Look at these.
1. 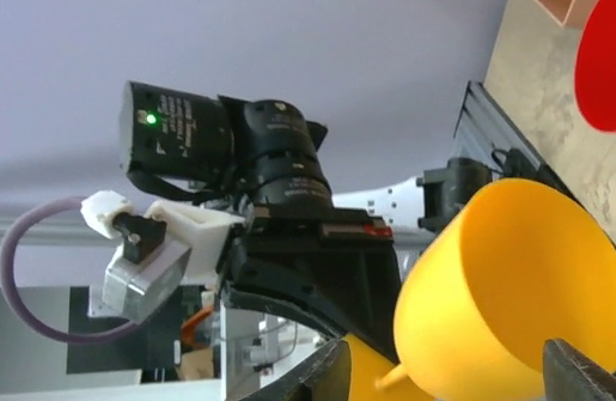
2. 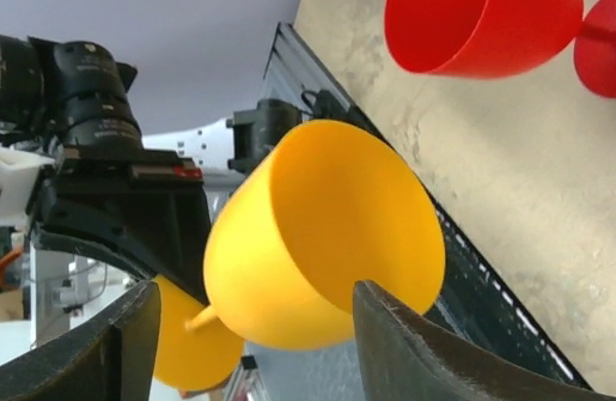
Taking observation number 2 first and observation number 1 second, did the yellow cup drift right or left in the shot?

right

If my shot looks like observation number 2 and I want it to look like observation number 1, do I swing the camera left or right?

left

